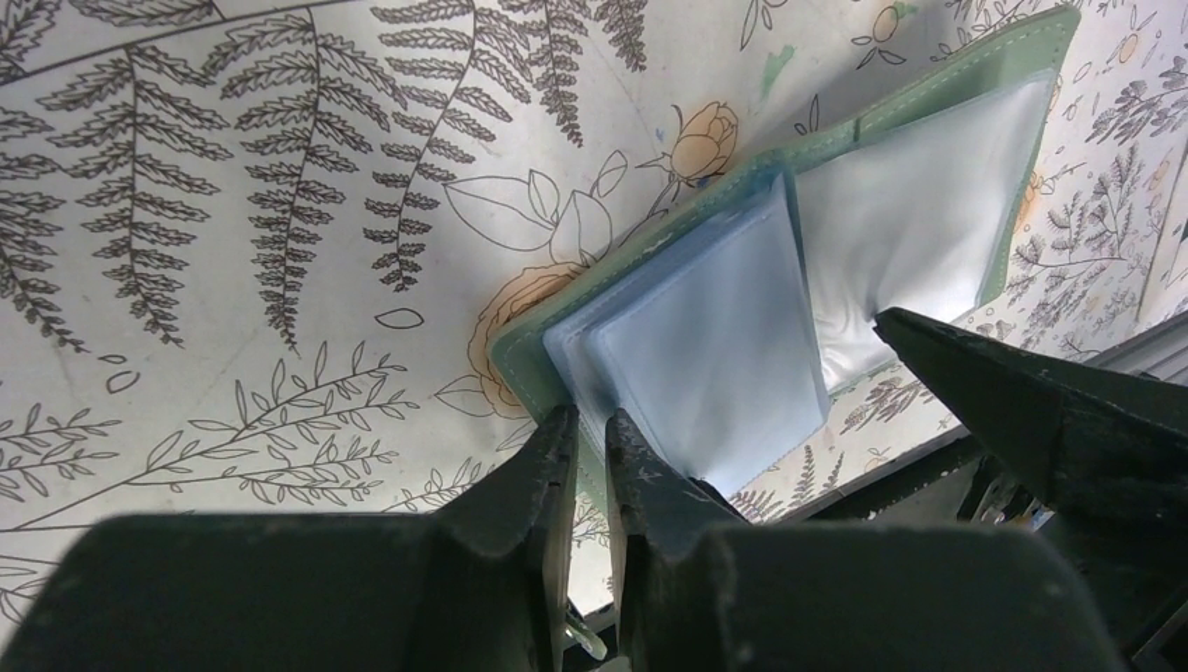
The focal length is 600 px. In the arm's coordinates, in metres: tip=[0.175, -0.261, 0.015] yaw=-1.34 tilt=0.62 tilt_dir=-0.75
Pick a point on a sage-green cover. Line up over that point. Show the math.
Sage-green cover: at (1024, 49)
Where the gripper would land: (574, 403)
Offset right in the image ≈ 0.105 m
Offset up in the image ≈ 0.080 m
Image right, in the arm's axes = (cos(yaw), sin(yaw)) = (cos(-1.34), sin(-1.34)) = (0.229, -0.973)
Image up, in the arm's axes = (-sin(yaw), cos(yaw)) = (0.973, 0.229)
Move = offset right · image right + offset up · image up = 0.105 · (0.229, -0.973) + 0.080 · (0.973, 0.229) = (0.102, -0.084) m
Goal = tip + move = (0.175, -0.261) + (0.102, -0.084) = (0.277, -0.345) m
Length of the move = √(0.102² + (-0.084)²) = 0.132 m
Lined up to begin with (within 0.02 m)? 0.132 ≥ 0.02, so no
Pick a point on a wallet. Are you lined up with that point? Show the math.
Wallet: at (706, 332)
Where the gripper would land: (574, 403)
Offset right in the image ≈ 0.028 m
Offset up in the image ≈ 0.020 m
Image right, in the arm's axes = (cos(yaw), sin(yaw)) = (cos(-1.34), sin(-1.34)) = (0.229, -0.973)
Image up, in the arm's axes = (-sin(yaw), cos(yaw)) = (0.973, 0.229)
Move = offset right · image right + offset up · image up = 0.028 · (0.229, -0.973) + 0.020 · (0.973, 0.229) = (0.026, -0.023) m
Goal = tip + move = (0.175, -0.261) + (0.026, -0.023) = (0.201, -0.284) m
Length of the move = √(0.026² + (-0.023)²) = 0.035 m
Lined up (within 0.02 m)? 0.035 ≥ 0.02, so no
